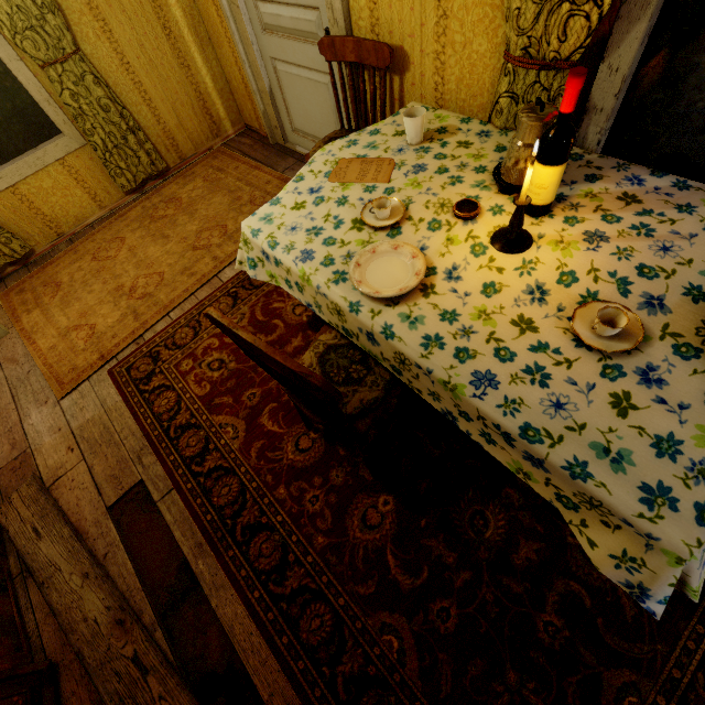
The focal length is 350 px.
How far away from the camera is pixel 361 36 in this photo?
7.14ft

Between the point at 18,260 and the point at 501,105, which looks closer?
the point at 501,105

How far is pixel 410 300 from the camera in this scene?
1303 millimetres

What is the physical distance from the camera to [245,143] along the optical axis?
392 centimetres

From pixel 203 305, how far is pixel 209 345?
402 millimetres

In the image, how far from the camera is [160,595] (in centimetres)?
175

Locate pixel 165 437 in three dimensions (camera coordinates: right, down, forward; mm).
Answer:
(-1148, 525, 2168)

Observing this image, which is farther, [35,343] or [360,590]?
[35,343]

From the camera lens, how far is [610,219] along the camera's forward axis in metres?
1.34

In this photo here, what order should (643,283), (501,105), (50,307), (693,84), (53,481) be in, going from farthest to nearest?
1. (50,307)
2. (53,481)
3. (501,105)
4. (693,84)
5. (643,283)

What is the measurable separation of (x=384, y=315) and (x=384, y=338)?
0.28 ft

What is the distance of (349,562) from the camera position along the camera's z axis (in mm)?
1657

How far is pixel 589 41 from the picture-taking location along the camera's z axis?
142 cm

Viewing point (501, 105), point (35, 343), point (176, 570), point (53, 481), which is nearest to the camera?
point (501, 105)

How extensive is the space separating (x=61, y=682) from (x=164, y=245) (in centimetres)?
295

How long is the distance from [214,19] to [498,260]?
367 centimetres

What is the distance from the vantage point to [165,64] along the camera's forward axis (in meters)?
3.29

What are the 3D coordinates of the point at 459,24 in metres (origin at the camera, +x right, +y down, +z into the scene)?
(0.53, -1.61, 1.73)

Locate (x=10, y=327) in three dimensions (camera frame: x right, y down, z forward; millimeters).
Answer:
(-2890, -209, 2979)

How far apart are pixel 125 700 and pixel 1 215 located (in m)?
3.78

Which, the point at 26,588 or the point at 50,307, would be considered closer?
the point at 26,588

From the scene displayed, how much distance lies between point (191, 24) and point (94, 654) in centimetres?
471

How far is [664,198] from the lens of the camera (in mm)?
1343
